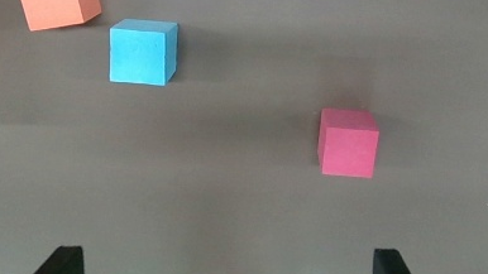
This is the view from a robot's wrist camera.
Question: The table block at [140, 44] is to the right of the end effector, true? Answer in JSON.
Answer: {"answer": false}

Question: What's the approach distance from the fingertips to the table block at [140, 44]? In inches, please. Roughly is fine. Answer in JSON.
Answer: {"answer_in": 14}

